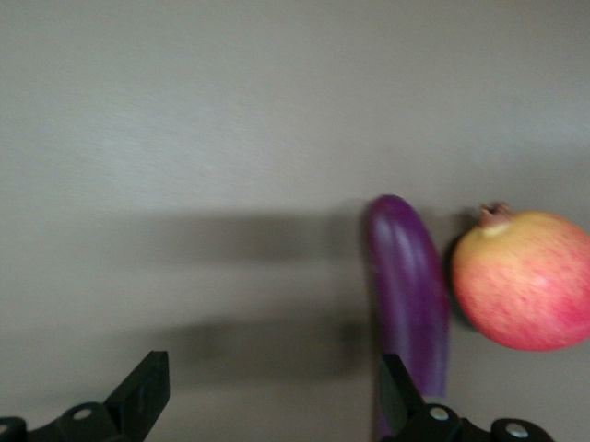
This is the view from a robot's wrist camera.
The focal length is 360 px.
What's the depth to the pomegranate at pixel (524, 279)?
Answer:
174 mm
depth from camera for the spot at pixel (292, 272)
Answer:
219 mm
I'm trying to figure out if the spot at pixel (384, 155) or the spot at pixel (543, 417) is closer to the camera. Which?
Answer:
The spot at pixel (384, 155)
